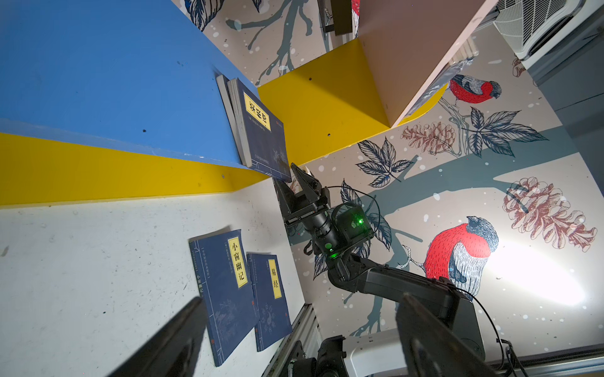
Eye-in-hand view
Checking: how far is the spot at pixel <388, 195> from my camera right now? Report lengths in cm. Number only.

76.9

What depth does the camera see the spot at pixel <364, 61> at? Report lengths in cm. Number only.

45.6

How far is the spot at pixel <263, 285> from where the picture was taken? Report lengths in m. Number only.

0.516

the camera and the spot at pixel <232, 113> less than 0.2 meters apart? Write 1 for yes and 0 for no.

0

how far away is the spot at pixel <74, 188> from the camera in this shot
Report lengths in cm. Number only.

22.5

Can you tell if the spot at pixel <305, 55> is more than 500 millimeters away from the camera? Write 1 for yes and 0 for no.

1

